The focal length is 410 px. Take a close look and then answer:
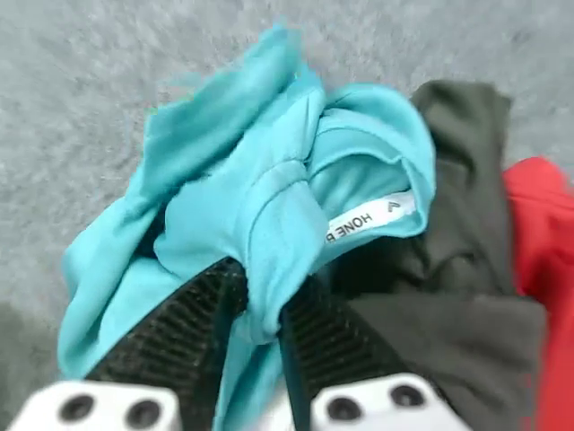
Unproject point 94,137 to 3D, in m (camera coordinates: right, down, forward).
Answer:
(-0.112, -0.043, 0.244)

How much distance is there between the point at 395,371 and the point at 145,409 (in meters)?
0.05

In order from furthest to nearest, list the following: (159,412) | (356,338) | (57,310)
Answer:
(57,310)
(356,338)
(159,412)

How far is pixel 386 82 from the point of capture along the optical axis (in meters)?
0.25

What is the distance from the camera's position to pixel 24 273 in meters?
0.24

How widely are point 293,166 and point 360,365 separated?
0.07 meters

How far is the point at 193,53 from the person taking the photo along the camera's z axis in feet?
0.83

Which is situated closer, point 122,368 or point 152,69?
point 122,368

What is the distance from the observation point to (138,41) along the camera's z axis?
253 mm

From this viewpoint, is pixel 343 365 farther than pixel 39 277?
No

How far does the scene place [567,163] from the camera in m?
0.25

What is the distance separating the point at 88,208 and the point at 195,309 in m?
0.17

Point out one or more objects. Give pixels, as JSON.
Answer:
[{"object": "red shirt", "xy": [538, 225]}, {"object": "dark shirt", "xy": [448, 270]}]

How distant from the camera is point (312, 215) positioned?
0.13m

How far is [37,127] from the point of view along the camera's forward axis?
0.24 metres

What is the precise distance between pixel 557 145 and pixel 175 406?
26.7 centimetres

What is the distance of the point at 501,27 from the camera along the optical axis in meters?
0.26

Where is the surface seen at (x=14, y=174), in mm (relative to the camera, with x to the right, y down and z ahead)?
(-157, -21, 240)
